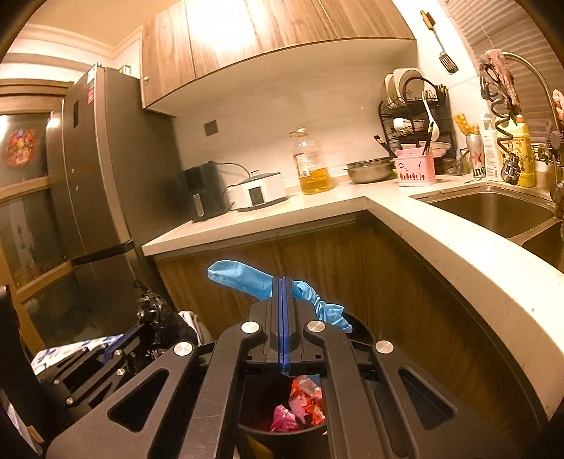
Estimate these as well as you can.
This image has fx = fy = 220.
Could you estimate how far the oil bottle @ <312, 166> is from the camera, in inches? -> around 41 in
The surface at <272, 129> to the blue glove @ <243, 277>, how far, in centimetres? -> around 125 cm
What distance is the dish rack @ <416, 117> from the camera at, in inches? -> around 30 in
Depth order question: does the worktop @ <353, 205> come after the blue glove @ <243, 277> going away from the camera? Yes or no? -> yes
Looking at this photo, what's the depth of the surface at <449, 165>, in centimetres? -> around 72 cm
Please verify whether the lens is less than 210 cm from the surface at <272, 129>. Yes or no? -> yes
